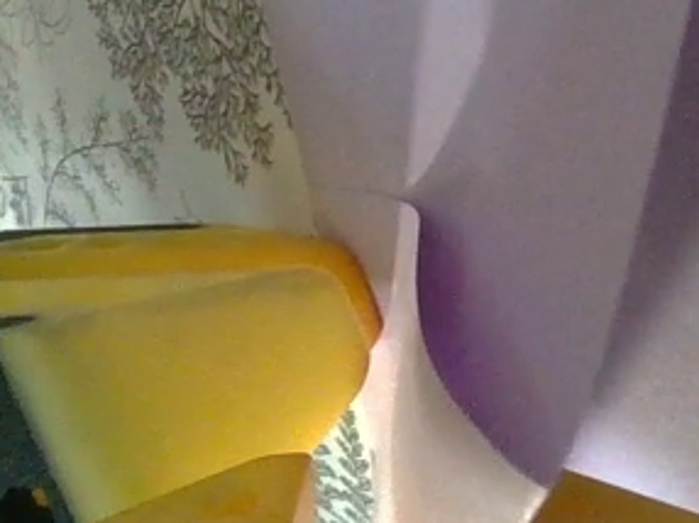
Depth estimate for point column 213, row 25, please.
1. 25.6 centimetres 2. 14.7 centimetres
2.
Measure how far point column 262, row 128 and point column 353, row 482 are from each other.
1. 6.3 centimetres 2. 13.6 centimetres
1.
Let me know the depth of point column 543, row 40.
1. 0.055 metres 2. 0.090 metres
2.
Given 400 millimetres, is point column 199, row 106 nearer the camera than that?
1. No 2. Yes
2.
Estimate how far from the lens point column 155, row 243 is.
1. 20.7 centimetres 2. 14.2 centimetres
2.
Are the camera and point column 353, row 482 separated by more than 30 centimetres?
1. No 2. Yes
1.
